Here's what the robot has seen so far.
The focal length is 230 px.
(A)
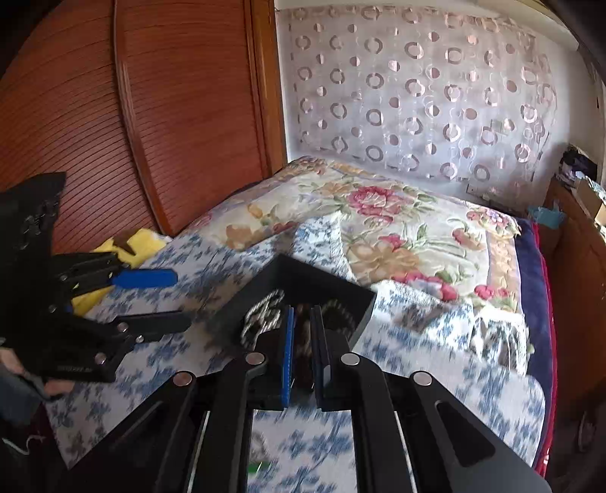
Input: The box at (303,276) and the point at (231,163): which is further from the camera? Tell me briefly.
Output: The point at (231,163) is further.
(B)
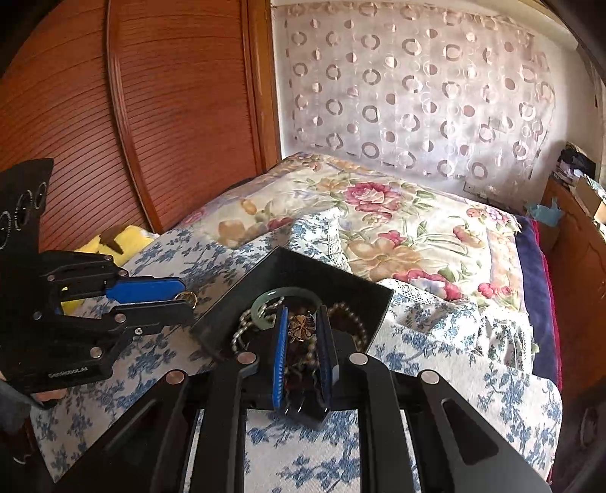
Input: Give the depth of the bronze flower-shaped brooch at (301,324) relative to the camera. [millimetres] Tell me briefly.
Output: Roughly 203 millimetres.
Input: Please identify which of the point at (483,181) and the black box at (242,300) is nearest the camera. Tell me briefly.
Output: The black box at (242,300) is nearer the lens.
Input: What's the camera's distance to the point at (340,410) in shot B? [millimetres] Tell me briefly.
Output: Somewhere near 67 millimetres.
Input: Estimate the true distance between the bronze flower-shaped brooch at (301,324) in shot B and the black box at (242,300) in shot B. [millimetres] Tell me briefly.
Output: ~62 millimetres
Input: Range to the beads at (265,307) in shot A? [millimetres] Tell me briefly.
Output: Maybe 270 millimetres.
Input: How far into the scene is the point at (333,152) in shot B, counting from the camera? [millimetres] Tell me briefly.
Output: Looks like 1954 millimetres.
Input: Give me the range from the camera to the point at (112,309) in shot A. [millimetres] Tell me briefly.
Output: Approximately 292 millimetres.
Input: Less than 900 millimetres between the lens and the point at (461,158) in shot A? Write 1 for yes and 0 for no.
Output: 0
